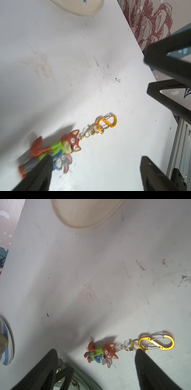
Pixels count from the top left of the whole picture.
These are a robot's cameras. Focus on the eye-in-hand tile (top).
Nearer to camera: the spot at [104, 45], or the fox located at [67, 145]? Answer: fox located at [67, 145]
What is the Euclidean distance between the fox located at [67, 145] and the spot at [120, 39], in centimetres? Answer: 30.1
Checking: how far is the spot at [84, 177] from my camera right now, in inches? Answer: 7.2
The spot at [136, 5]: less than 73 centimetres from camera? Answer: Yes.
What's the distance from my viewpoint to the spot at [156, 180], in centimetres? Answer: 7.1
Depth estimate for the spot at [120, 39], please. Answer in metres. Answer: 0.334
